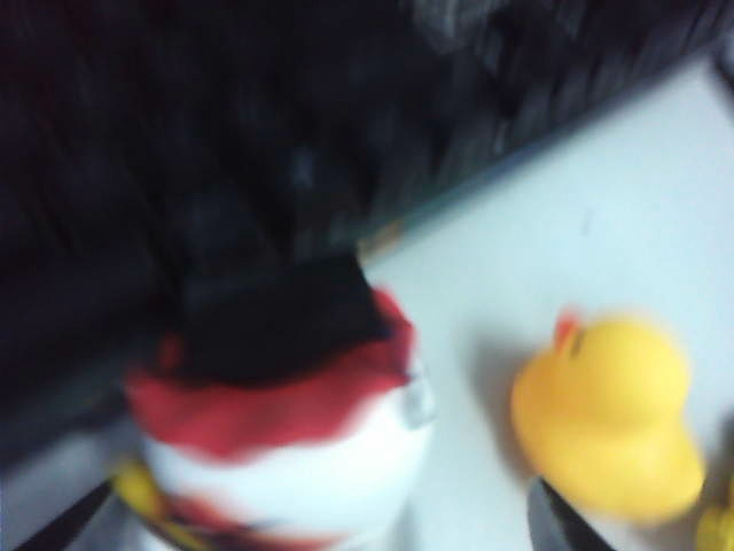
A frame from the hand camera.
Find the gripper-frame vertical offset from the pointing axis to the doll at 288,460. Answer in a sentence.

Aligning the fingers with the doll at 288,460, as seen in the wrist camera, takes a vertical move of 0.010 m up.

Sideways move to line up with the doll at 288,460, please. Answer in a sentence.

With respect to the gripper tips, the lateral displacement of the doll at 288,460 is 0.005 m left.

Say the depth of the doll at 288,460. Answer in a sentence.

The camera sees the doll at 288,460 at a depth of 0.087 m.

